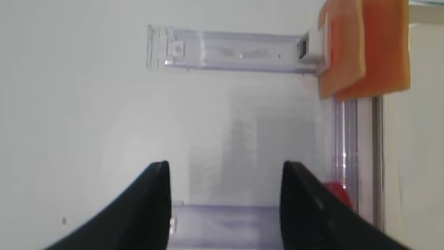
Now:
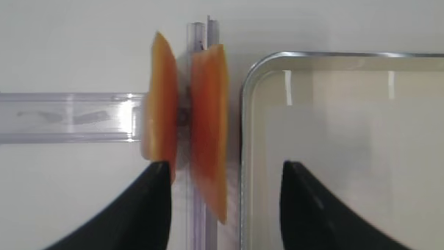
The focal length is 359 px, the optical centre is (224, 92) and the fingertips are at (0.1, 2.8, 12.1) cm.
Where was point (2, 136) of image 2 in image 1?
[191, 62]
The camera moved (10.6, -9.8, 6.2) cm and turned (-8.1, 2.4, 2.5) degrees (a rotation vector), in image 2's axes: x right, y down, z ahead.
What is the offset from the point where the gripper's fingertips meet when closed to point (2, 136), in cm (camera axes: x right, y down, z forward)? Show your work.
Same point in image 1: (191, 62)
Lens distortion: small
Without the rotation = (191, 62) rotated by (8.1, -2.4, -2.5) degrees = (172, 12)
Shift in x = 172 - 2 = 170 px
Pixels from centre = 172 - 224 = -52 px
Depth = (focal length * move right - pixels from centre * move ahead) / shift = (359 * 10.6 - (-52) * 6.2) / 170 = (3805.4 - (-322.4)) / 170 = 4127.8 / 170 = 24.3 cm
Right of the camera ~ -14.8 cm
Down from the camera ~ 2.9 cm
Offset = (right, down, depth) - fingertips = (-14.8, 2.9, 24.3) - (0.1, 2.8, 12.1) = (-14.9, 0.1, 12.2) cm
Between the fingers? no
